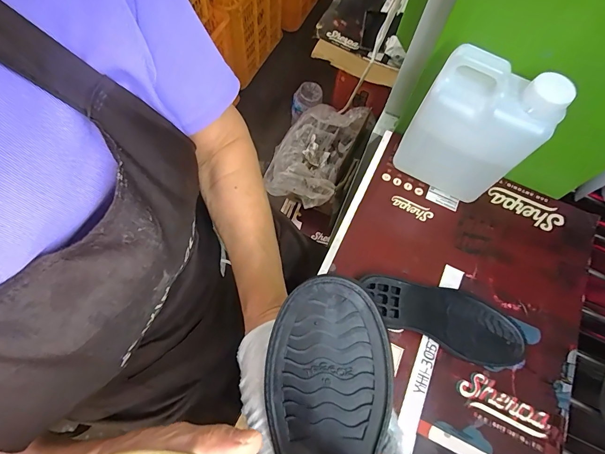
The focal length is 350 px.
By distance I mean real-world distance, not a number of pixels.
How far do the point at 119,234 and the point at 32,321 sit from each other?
67mm

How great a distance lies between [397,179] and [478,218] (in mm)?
126

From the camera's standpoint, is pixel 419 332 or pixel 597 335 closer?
pixel 419 332

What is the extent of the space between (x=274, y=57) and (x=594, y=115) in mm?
1639

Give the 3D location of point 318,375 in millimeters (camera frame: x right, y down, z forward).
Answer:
(10, 93, 222)

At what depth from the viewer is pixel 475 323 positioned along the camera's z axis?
443 millimetres

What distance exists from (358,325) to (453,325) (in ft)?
0.925

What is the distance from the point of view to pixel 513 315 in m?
0.463

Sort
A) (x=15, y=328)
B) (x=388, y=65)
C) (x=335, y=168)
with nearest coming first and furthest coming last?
(x=15, y=328) → (x=388, y=65) → (x=335, y=168)

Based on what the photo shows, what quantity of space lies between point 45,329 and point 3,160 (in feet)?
0.307

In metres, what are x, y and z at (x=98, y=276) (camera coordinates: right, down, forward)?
(-0.120, 0.029, 0.205)

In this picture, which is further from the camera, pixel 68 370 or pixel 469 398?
pixel 469 398

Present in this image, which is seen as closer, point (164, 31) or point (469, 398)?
point (164, 31)

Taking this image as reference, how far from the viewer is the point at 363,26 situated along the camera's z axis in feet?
4.022

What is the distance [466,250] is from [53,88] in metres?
0.479

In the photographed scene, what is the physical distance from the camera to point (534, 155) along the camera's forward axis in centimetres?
51.2

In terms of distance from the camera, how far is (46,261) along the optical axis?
0.193 meters

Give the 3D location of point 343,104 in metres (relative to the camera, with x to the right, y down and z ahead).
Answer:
(0.152, -0.460, 1.329)

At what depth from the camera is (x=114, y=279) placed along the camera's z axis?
209mm

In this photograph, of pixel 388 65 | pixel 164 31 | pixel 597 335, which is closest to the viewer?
pixel 164 31

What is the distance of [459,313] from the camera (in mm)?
445

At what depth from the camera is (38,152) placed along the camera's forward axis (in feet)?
0.591

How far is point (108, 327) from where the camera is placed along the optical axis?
216 millimetres
